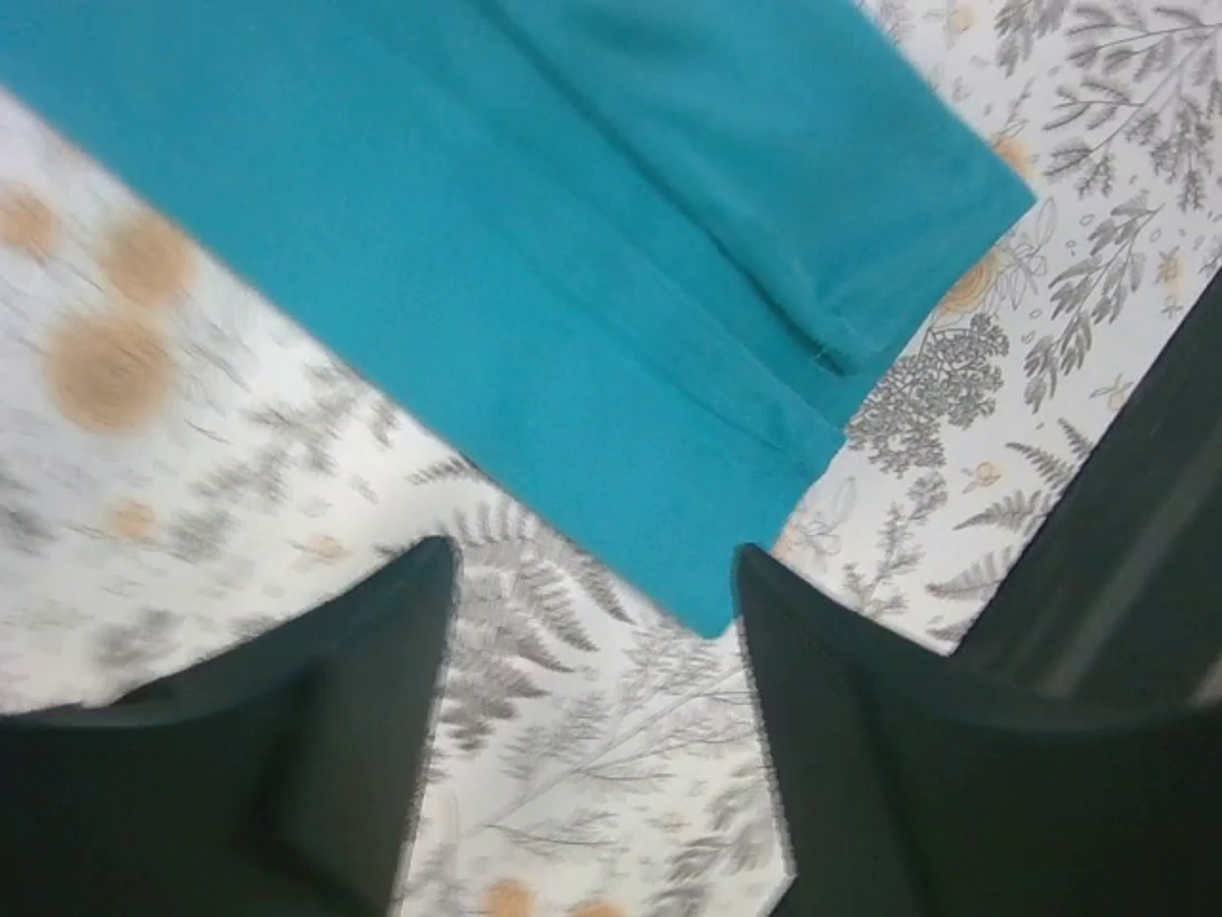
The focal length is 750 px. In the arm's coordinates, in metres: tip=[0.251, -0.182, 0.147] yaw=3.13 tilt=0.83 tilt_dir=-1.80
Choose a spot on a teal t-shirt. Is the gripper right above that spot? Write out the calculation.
Teal t-shirt: at (631, 285)
Going straight down, the gripper lands at: (512, 486)
Offset right in the picture ~ 0.045 m
Offset up in the picture ~ 0.076 m
Picture right, in the arm's axes = (cos(yaw), sin(yaw)) = (cos(3.13), sin(3.13)) = (-1.000, 0.012)
Picture up, in the arm's axes = (-sin(yaw), cos(yaw)) = (-0.012, -1.000)
Move = offset right * picture right + offset up * picture up = 0.045 * (-1.000, 0.012) + 0.076 * (-0.012, -1.000) = (-0.046, -0.075) m
Target = tip + move = (0.251, -0.182) + (-0.046, -0.075) = (0.205, -0.257) m
Distance to move = sqrt((-0.046)**2 + (-0.075)**2) = 0.088 m
Lined up (within 0.02 m)? 0.088 >= 0.02, so no
